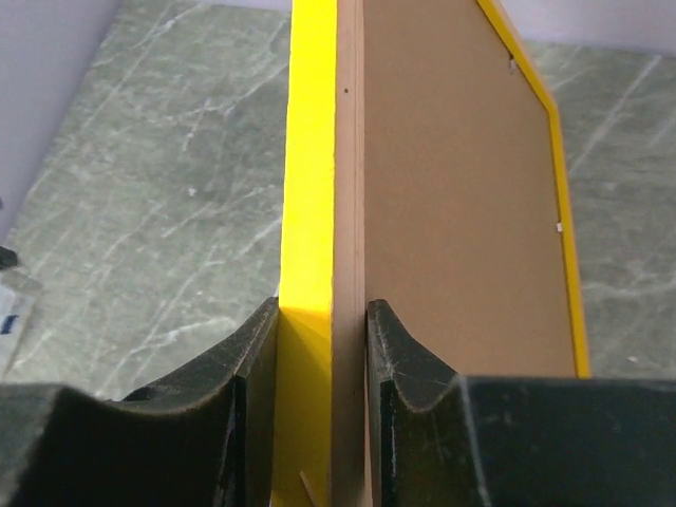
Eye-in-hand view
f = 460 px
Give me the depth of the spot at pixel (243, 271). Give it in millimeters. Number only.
534
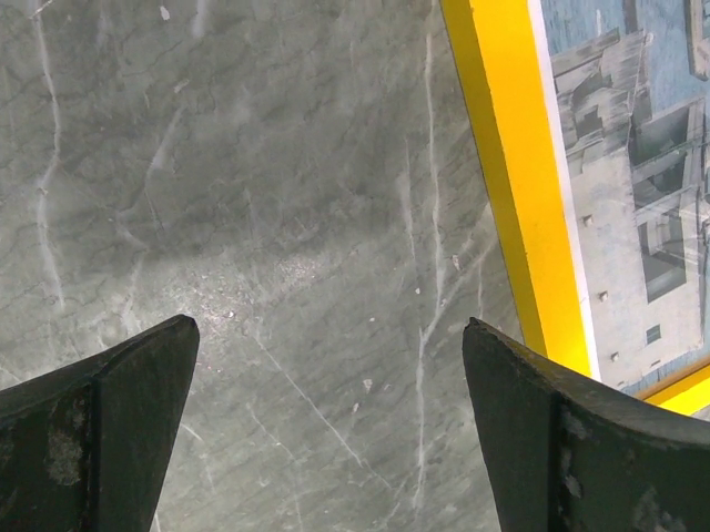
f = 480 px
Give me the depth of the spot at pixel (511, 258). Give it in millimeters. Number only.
207
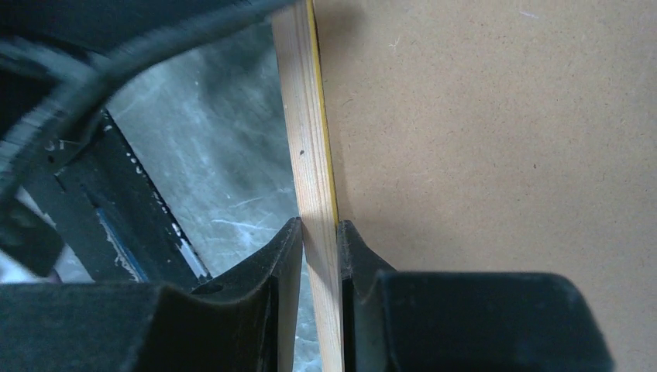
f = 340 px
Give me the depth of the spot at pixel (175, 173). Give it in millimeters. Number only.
250
